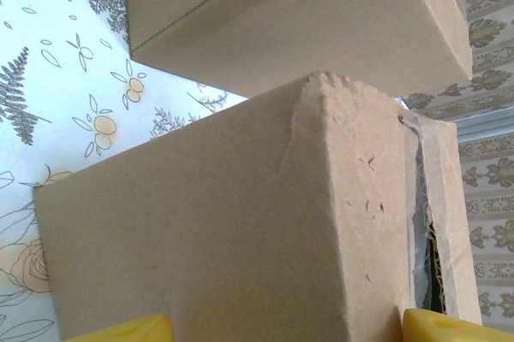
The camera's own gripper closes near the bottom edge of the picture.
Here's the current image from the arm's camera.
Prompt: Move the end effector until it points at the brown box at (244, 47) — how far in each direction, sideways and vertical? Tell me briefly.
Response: Roughly 2.3 cm left and 7.0 cm up.

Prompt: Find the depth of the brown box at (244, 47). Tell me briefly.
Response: Looks like 20.7 cm.

